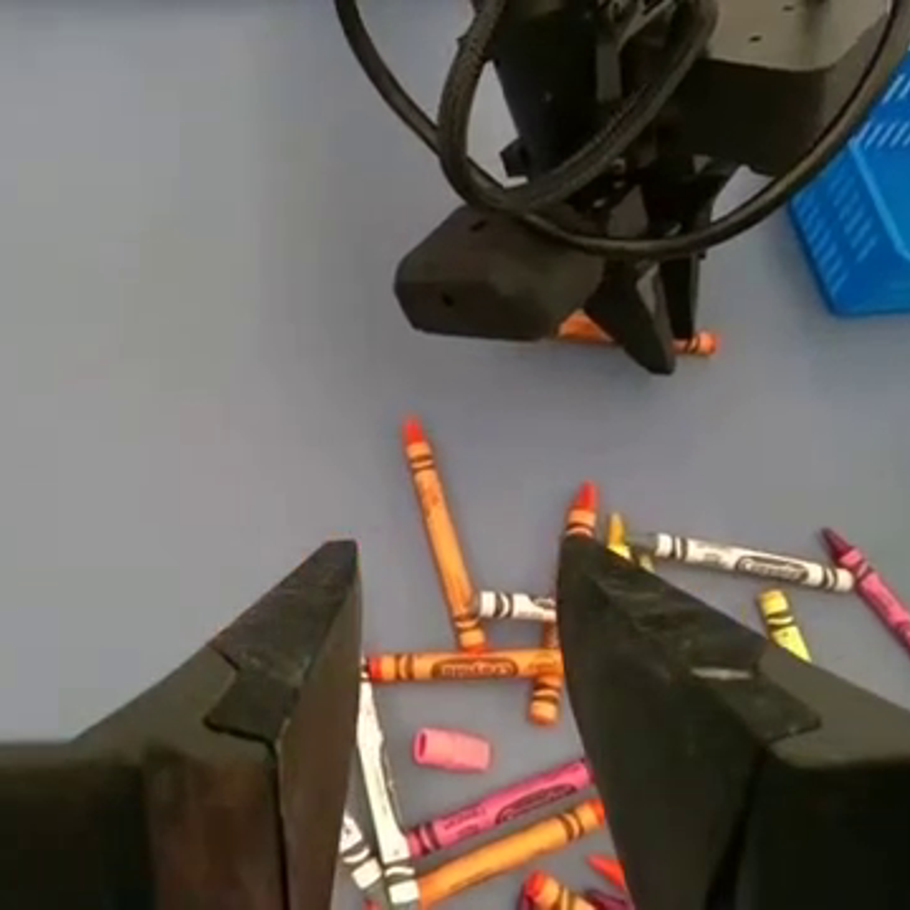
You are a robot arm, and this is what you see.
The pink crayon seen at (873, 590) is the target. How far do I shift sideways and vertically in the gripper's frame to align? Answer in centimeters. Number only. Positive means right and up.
(17.7, -10.2)
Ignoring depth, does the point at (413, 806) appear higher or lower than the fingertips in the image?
Lower
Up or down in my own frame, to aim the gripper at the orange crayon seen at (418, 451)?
down
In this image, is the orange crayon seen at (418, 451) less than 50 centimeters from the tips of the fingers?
Yep
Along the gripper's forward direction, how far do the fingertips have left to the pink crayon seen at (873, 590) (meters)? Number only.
0.176
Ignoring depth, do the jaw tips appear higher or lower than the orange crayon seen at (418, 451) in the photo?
Lower
